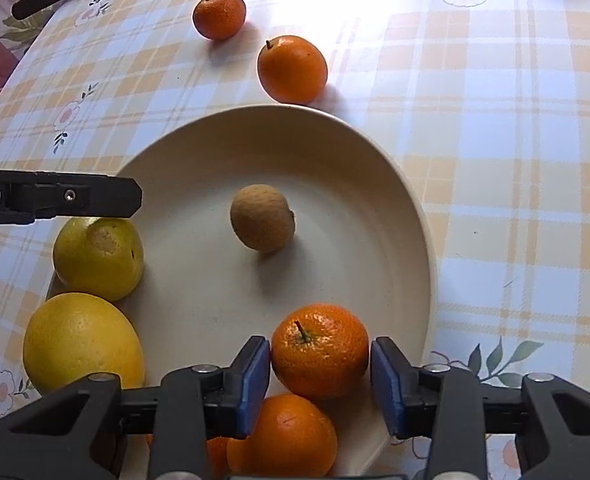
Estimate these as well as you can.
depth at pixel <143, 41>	14.1 inches
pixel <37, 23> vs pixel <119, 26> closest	pixel <119, 26>
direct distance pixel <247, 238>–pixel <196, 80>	6.0 inches
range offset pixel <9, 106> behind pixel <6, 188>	11.5 inches
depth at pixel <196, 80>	11.8 inches
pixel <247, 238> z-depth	7.8 inches
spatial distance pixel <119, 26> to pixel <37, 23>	21.9 inches
